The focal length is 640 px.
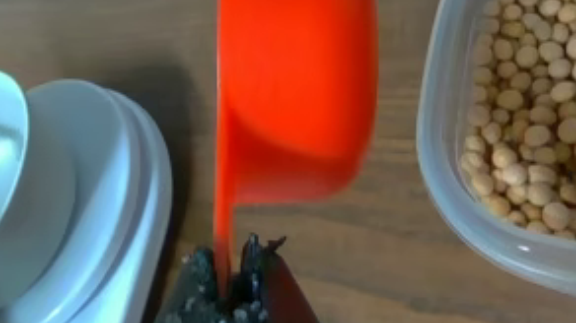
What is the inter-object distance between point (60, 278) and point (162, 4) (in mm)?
185

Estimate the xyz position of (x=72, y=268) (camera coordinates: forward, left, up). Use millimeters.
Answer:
(280, 95, -47)

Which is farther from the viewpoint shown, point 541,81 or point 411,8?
point 411,8

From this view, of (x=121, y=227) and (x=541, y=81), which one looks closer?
(x=541, y=81)

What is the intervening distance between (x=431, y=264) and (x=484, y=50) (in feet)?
0.28

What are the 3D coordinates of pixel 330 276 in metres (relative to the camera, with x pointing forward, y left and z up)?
(0.267, -0.016, -0.045)

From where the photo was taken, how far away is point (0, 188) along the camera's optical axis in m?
0.32

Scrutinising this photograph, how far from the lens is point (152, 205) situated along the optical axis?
0.29 meters

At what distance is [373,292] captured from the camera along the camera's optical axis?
0.26 meters

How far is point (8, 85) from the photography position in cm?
27.7

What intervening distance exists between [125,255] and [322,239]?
0.09m

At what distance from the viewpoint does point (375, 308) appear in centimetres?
25.4

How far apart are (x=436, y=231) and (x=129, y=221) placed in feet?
0.43

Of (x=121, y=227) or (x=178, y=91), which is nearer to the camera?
(x=121, y=227)

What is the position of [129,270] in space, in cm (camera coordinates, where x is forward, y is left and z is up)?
(28.5, 7.1, -4.8)

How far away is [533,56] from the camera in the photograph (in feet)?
0.66

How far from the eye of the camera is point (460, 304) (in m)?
0.24

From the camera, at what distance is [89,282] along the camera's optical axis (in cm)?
27.9

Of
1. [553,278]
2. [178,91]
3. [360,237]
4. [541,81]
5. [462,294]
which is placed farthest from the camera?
[178,91]

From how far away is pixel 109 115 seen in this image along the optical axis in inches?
12.14

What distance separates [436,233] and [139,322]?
13.2cm

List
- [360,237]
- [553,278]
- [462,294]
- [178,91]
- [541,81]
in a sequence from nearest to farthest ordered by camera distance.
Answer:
[553,278], [541,81], [462,294], [360,237], [178,91]

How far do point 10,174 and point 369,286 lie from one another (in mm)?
188
